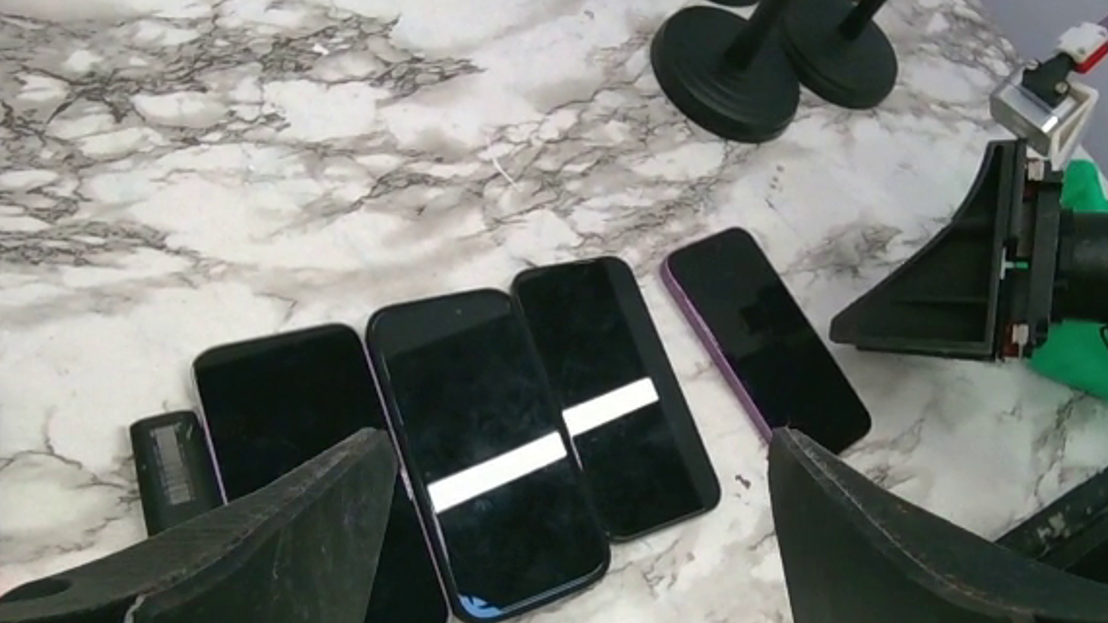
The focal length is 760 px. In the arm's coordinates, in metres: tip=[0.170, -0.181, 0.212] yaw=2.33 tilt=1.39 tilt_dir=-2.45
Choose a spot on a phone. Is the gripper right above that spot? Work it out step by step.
Phone: at (651, 476)
Spot straight below the gripper: (422, 611)
Gap right in the image ≈ 0.102 m
Gap up in the image ≈ 0.071 m
Image right, in the arm's axes = (cos(yaw), sin(yaw)) = (cos(2.33), sin(2.33)) = (-0.688, 0.725)
Image up, in the arm's axes = (-sin(yaw), cos(yaw)) = (-0.725, -0.688)
Move = gap right × image right + gap up × image up = 0.102 × (-0.688, 0.725) + 0.071 × (-0.725, -0.688) = (-0.122, 0.025) m
New position = tip + move = (0.170, -0.181) + (-0.122, 0.025) = (0.048, -0.156) m
Distance to move = √((-0.122)² + 0.025²) = 0.125 m
Lined up (within 0.02 m)? 0.125 ≥ 0.02, so no
